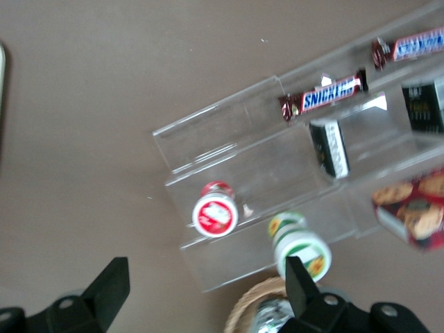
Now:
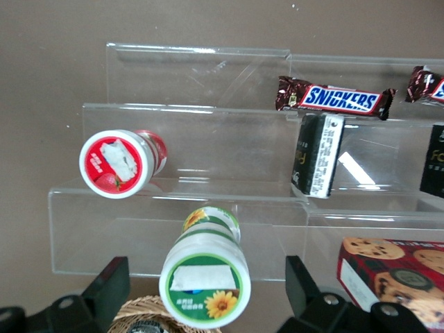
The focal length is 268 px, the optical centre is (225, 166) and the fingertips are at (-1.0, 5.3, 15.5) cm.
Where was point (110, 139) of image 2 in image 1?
[206, 204]
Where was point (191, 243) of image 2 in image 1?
[285, 244]
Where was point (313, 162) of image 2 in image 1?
[330, 158]
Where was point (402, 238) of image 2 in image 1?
[411, 174]
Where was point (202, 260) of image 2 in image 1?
[295, 249]
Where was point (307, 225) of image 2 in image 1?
[345, 196]
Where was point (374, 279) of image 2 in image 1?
[397, 214]
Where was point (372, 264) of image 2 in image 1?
[394, 205]
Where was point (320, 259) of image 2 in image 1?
[362, 212]
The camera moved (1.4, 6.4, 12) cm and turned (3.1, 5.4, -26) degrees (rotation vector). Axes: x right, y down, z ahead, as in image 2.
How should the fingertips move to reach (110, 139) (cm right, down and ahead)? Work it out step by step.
Match in image 1: (206, 204)
Lens distortion: small
With the camera's turn undone = (206, 204) rotated by (-3.1, -5.4, 26) degrees = (163, 201)
Parallax in y = 201 − 139 = 62 px
Pixels from centre = 201 − 166 = 35 px
Depth = (focal length × move down − pixels from centre × move ahead) ÷ parallax = (268 × 6.4 − 35 × 12) ÷ 62 = (1715.2 − 420) ÷ 62 = 1295.2 ÷ 62 = 20.9 cm
Right of the camera = (x − centre x) × depth ÷ focal length = (110 − 225) × 20.9 ÷ 268 = -9.0 cm
Down from the camera = (y − centre y) × depth ÷ focal length = (139 − 166) × 20.9 ÷ 268 = -2.1 cm
From the fingertips = (right, down, depth) − fingertips = (-9.0, -2.1, 20.9) − (-1.0, 5.3, 15.5) = (-8.0, -7.4, 5.4) cm
Would the fingertips close on that exact spot? no
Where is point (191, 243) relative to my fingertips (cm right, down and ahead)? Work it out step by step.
Match in image 1: (285, 244)
Lens distortion: small
With the camera's turn undone = (285, 244) rotated by (-3.1, -5.4, 26) degrees = (217, 272)
Parallax in y = 272 − 243 = 29 px
Pixels from centre = 272 − 166 = 106 px
Depth = (focal length × move down − pixels from centre × move ahead) ÷ parallax = (268 × 6.4 − 106 × 12) ÷ 29 = (1715.2 − 1272) ÷ 29 = 443.2 ÷ 29 = 15.3 cm
Right of the camera = (x − centre x) × depth ÷ focal length = (191 − 225) × 15.3 ÷ 268 = -1.9 cm
Down from the camera = (y − centre y) × depth ÷ focal length = (243 − 166) × 15.3 ÷ 268 = 4.4 cm
From the fingertips = (right, down, depth) − fingertips = (-1.9, 4.4, 15.3) − (-1.0, 5.3, 15.5) = (-0.9, -0.9, -0.2) cm
Would the fingertips close on that exact spot? yes
